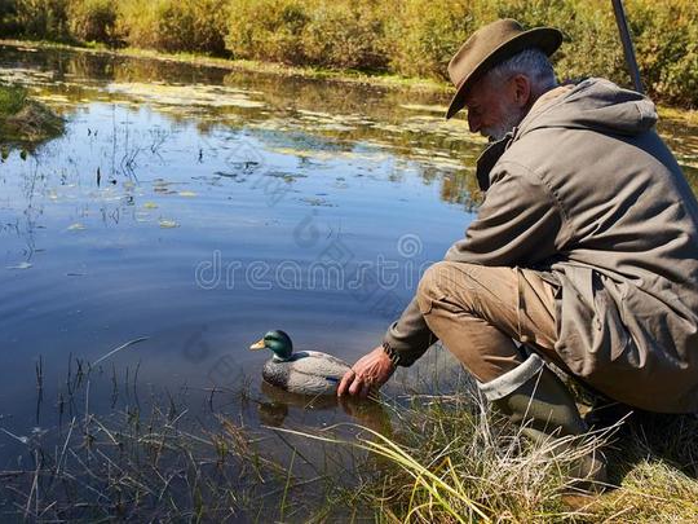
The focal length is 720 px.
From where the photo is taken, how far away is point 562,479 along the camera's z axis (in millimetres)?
2652

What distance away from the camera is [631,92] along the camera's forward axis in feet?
9.23

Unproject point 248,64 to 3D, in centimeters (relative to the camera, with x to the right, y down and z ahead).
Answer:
(-419, -828, 3026)

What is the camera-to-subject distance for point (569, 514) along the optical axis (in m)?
2.45

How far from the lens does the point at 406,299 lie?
5.22m

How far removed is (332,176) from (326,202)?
1.35 meters

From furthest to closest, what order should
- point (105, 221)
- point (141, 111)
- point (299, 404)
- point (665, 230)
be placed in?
point (141, 111)
point (105, 221)
point (299, 404)
point (665, 230)

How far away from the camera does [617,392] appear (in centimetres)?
278

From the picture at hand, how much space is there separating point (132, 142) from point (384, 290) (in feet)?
18.6

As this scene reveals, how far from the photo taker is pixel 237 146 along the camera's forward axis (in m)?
10.1

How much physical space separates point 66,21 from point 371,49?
14.7 m

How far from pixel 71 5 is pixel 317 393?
34766mm

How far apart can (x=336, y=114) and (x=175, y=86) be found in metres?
5.05

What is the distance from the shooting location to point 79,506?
267 centimetres

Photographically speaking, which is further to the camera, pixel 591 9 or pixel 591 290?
pixel 591 9

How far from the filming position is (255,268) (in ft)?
18.1

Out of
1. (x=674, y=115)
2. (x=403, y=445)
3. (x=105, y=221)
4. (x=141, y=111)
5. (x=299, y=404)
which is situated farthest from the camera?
(x=674, y=115)

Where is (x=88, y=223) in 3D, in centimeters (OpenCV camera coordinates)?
(-222, -33, 617)

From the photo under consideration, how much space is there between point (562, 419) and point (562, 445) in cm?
10

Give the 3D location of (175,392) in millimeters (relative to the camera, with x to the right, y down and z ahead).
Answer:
(-888, 667, 3692)

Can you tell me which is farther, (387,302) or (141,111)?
(141,111)

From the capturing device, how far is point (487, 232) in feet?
9.31

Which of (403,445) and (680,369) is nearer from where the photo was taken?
(680,369)
